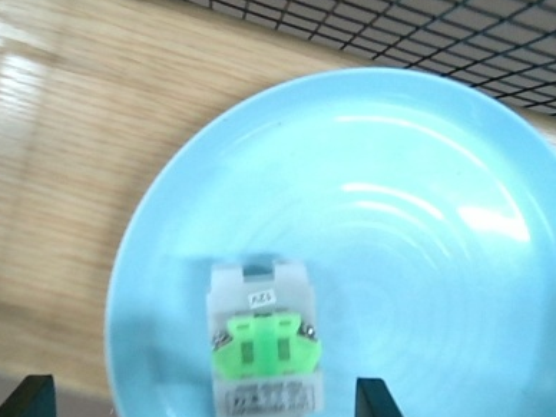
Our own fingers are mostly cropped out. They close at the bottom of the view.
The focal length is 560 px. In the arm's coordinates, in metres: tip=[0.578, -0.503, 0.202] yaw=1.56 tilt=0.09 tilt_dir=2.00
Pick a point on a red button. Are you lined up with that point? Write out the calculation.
Red button: at (264, 390)
Where the gripper would land: (202, 363)
Gap right in the picture ≈ 0.020 m
Gap up in the picture ≈ -0.001 m
Picture right, in the arm's axes = (cos(yaw), sin(yaw)) = (cos(1.56), sin(1.56)) = (0.011, 1.000)
Picture up, in the arm's axes = (-sin(yaw), cos(yaw)) = (-1.000, 0.011)
Move = gap right * picture right + gap up * picture up = 0.020 * (0.011, 1.000) + (-0.001) * (-1.000, 0.011) = (0.001, 0.020) m
New position = tip + move = (0.578, -0.503) + (0.001, 0.020) = (0.579, -0.483) m
Length of the move = sqrt(0.001^2 + 0.020^2) = 0.02002 m
Lined up (within 0.02 m)? 0.02002 >= 0.02, so no
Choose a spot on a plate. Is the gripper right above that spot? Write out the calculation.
Plate: at (463, 284)
Where the gripper would land: (202, 363)
Gap right in the picture ≈ 0.100 m
Gap up in the picture ≈ 0.027 m
Picture right, in the arm's axes = (cos(yaw), sin(yaw)) = (cos(1.56), sin(1.56)) = (0.011, 1.000)
Picture up, in the arm's axes = (-sin(yaw), cos(yaw)) = (-1.000, 0.011)
Move = gap right * picture right + gap up * picture up = 0.100 * (0.011, 1.000) + 0.027 * (-1.000, 0.011) = (-0.026, 0.100) m
New position = tip + move = (0.578, -0.503) + (-0.026, 0.100) = (0.552, -0.403) m
Length of the move = sqrt((-0.026)^2 + 0.100^2) = 0.103 m
Lined up (within 0.02 m)? 0.103 >= 0.02, so no
